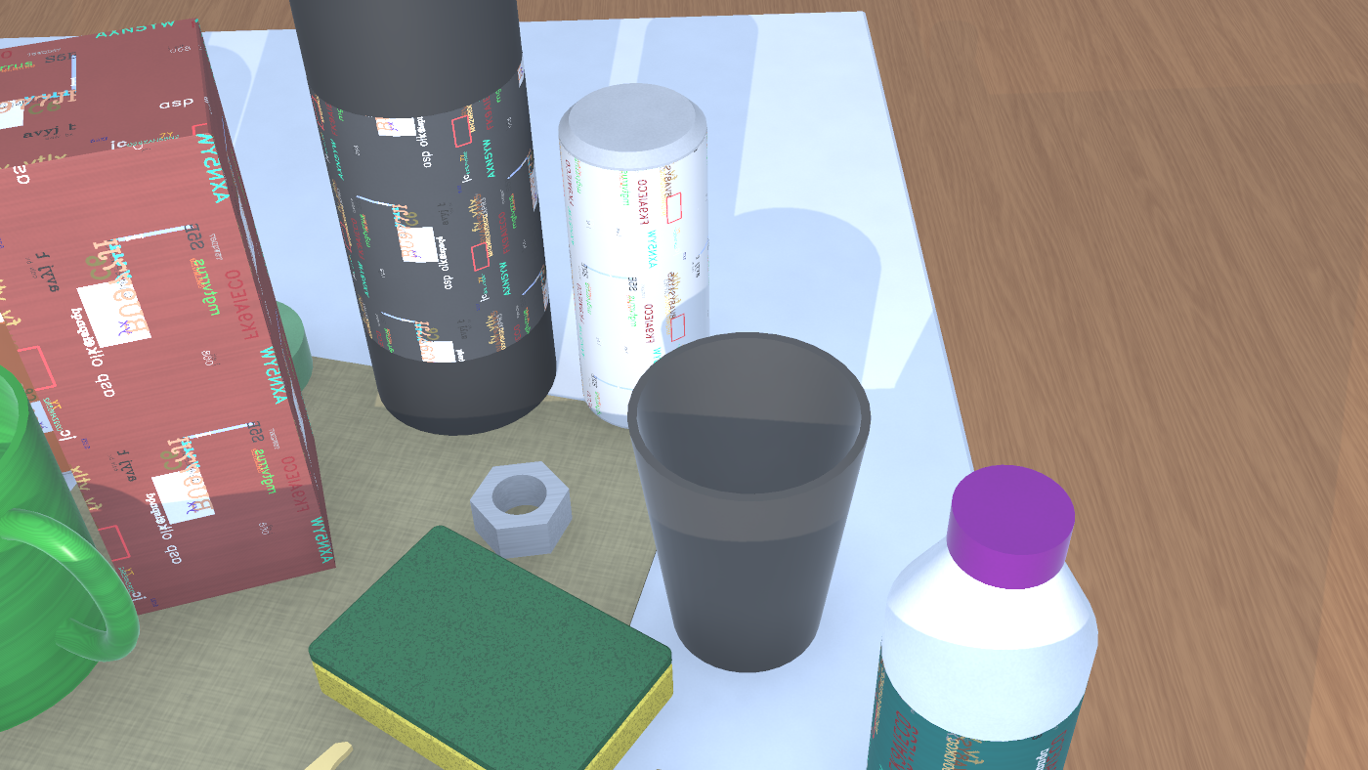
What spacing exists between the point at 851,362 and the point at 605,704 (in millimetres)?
214

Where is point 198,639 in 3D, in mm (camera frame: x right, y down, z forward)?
(-172, 90, 512)

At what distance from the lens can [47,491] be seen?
0.465 meters

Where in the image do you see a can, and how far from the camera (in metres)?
(634, 234), 0.512 metres

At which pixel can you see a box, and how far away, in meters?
(153, 316), 0.439 meters

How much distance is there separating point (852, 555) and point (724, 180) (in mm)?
247

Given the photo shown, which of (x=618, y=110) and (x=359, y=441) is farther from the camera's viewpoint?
(x=359, y=441)

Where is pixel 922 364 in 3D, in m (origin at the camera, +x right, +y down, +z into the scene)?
(0.101, -0.009, 0.612)

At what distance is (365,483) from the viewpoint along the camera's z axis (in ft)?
1.857

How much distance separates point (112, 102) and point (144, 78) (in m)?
0.014

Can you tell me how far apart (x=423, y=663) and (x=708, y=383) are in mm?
131

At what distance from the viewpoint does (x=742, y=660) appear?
491 mm

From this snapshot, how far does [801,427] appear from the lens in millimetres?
488

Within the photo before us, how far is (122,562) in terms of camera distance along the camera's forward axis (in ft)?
1.641

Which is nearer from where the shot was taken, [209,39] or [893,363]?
[893,363]

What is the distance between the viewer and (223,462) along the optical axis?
1.590 feet

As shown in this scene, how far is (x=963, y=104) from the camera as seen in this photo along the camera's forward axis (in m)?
2.239

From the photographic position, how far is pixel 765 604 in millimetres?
465

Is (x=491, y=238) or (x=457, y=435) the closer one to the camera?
(x=491, y=238)
